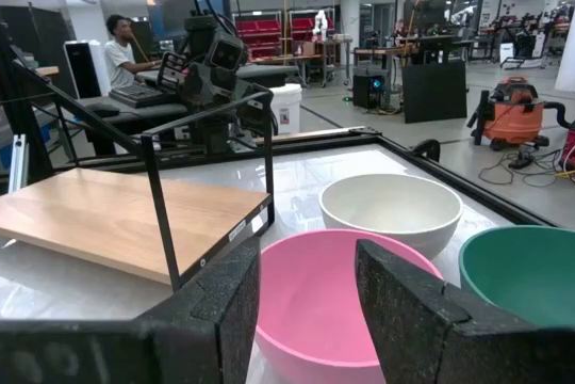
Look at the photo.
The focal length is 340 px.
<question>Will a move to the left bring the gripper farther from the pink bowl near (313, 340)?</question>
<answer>yes</answer>
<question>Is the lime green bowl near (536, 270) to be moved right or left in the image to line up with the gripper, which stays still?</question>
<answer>left</answer>
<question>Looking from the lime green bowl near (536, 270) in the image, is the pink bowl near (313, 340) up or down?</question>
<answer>down</answer>
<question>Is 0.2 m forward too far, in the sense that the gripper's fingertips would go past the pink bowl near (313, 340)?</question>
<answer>yes</answer>
